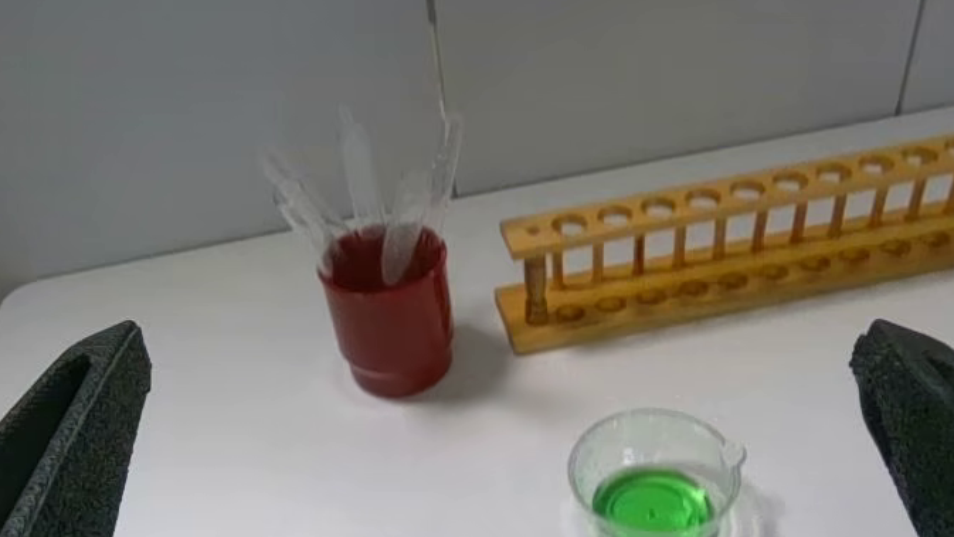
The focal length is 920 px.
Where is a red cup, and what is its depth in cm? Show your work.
Pixel: (391, 318)
Opposite edges: (331, 318), (450, 307)
Apparent size = sqrt((450 - 331)^2 + (318 - 307)^2) = 120 px
Physical size ≈ 7.6 cm
Distance = focal length * physical size / apparent size = 920 * 7.6 / 120 = 58.3 cm
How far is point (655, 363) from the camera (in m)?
0.586
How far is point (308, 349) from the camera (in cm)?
64.4
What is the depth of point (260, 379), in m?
0.628
